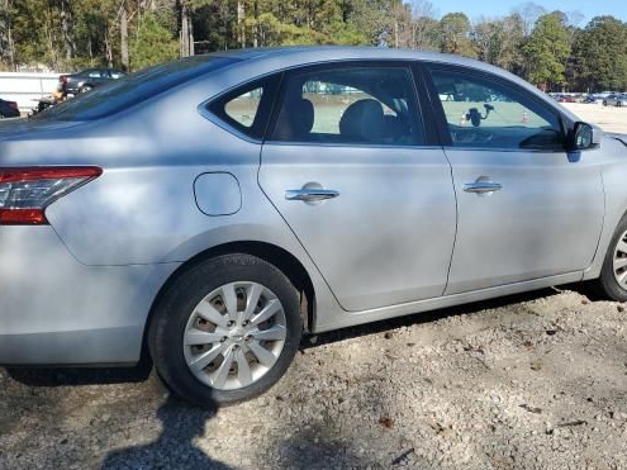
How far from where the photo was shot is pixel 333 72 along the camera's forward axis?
3369 millimetres

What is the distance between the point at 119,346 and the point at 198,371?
0.38 meters

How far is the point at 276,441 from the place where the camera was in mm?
2858

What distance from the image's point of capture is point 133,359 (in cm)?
287

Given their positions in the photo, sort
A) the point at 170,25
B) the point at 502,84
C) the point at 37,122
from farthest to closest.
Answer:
the point at 170,25 → the point at 502,84 → the point at 37,122

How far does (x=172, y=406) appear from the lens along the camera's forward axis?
3.13 m

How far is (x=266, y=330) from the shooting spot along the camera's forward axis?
10.3 feet

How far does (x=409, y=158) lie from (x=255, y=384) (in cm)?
139

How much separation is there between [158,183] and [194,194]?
0.16 metres

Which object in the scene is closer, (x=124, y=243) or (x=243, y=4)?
(x=124, y=243)

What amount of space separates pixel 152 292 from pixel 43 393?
96 cm

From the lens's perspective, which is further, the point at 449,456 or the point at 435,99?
the point at 435,99

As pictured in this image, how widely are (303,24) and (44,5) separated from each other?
17.8m

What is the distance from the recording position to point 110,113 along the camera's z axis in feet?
9.57

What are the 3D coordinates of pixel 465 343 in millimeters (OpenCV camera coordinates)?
(912, 654, 3896)

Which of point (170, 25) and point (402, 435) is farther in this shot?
point (170, 25)

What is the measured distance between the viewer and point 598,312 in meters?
4.44

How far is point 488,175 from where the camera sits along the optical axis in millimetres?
3614

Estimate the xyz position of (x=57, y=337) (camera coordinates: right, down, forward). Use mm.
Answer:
(-1070, 429, 2704)

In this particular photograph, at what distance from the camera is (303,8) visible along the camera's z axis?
46044 millimetres

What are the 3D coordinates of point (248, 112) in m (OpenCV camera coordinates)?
(-0.30, -0.58, 3.05)

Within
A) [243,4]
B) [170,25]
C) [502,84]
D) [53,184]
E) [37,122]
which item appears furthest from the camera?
[170,25]

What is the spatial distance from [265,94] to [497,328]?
2.15 metres
